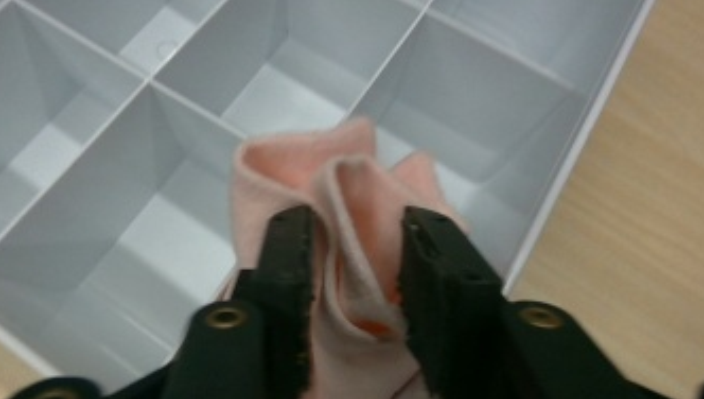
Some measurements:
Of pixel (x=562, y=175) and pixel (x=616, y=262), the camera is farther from pixel (x=616, y=262).
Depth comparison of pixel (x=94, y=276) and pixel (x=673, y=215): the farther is pixel (x=673, y=215).
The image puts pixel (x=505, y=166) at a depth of 0.21 meters.
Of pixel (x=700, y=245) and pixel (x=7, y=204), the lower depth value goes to pixel (x=7, y=204).
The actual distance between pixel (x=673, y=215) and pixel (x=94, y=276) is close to 0.25 meters.
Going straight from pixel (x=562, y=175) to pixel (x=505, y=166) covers 0.09 meters.
